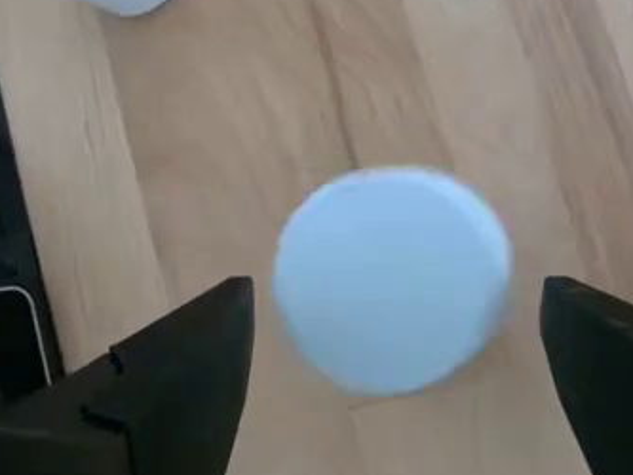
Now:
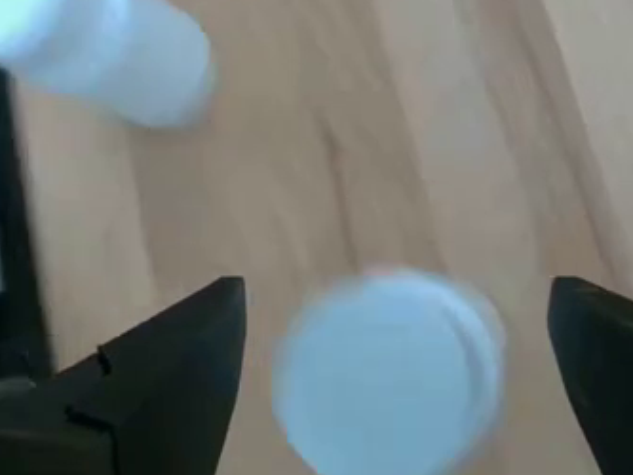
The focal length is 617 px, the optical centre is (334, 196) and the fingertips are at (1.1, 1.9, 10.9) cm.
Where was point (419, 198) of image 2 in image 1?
[421, 88]
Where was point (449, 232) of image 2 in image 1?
[456, 126]
